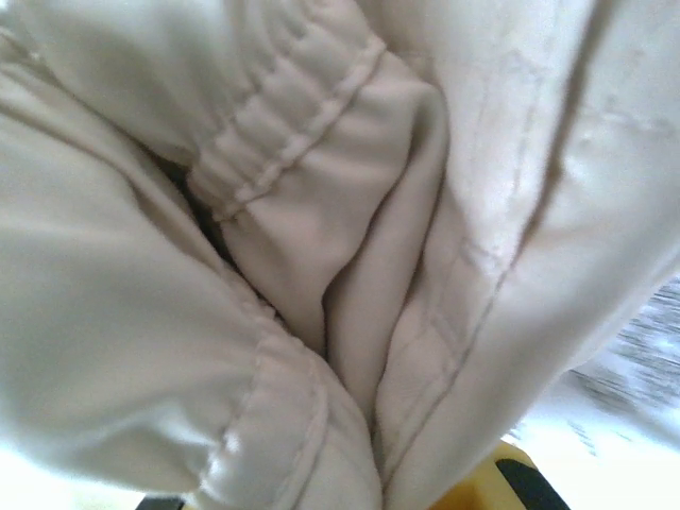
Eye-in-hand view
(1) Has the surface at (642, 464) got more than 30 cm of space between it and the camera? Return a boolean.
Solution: False
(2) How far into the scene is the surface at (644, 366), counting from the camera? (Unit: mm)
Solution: 148 mm
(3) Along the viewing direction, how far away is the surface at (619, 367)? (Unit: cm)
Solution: 15.4 cm
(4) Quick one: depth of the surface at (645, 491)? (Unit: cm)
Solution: 15.3 cm
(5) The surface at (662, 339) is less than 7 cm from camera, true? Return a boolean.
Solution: False
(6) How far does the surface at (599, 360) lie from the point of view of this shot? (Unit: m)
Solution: 0.158 m
